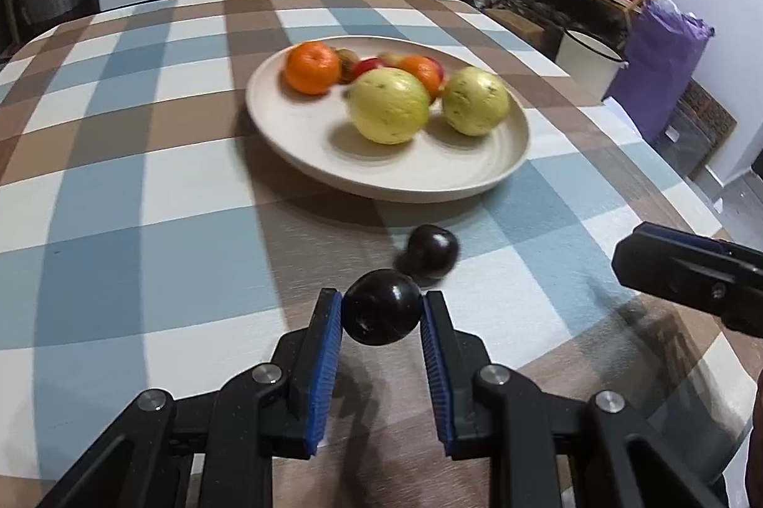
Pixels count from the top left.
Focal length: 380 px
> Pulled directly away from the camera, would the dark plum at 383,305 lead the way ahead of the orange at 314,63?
No
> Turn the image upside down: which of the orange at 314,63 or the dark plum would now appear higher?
The dark plum
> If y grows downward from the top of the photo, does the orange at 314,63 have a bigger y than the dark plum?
No
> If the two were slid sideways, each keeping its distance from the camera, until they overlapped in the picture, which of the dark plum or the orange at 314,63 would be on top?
The dark plum
